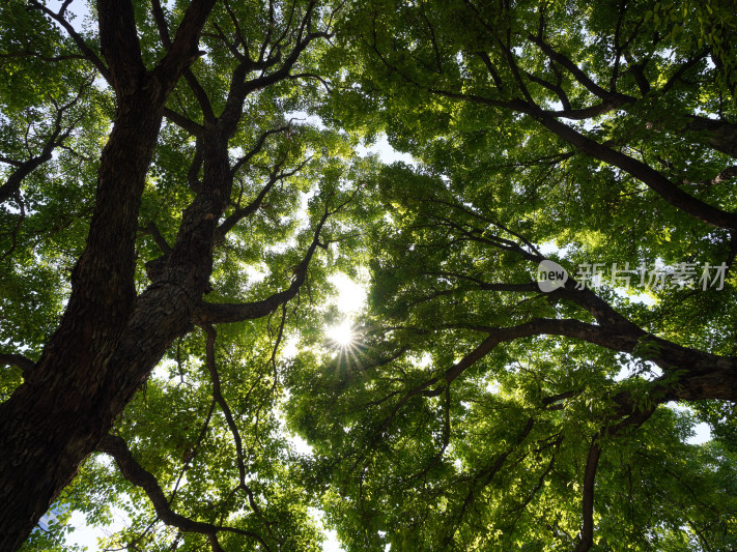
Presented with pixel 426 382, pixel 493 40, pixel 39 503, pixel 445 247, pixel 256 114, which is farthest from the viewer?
pixel 256 114

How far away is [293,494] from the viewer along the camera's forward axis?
7.13 meters

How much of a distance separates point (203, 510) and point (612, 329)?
7.69 metres

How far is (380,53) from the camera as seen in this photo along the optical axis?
237 inches

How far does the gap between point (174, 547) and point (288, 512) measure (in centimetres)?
225

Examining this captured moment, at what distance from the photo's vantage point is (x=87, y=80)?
8.01 meters

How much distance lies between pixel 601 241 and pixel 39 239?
42.6 ft

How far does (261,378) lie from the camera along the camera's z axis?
7.63 m

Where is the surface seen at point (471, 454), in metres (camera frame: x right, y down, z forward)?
(2.56, 4.49, 8.65)

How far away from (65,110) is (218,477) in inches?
384

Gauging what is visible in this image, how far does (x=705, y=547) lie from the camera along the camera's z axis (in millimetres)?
6515

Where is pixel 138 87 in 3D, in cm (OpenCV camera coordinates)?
(-230, -188, 327)

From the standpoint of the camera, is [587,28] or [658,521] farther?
[587,28]

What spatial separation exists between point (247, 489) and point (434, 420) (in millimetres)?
4219

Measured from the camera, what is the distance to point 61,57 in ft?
16.7

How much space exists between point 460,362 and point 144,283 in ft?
26.4

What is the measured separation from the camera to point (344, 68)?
966 centimetres

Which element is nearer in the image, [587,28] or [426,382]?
[426,382]

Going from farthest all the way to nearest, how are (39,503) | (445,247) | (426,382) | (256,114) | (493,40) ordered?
(256,114) > (445,247) > (426,382) > (493,40) > (39,503)

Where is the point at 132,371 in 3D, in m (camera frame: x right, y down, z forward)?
(-2.27, 0.91, 3.12)

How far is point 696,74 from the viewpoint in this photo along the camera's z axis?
624 centimetres

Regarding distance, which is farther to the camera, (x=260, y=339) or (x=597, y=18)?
(x=260, y=339)

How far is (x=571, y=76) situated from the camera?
845 centimetres
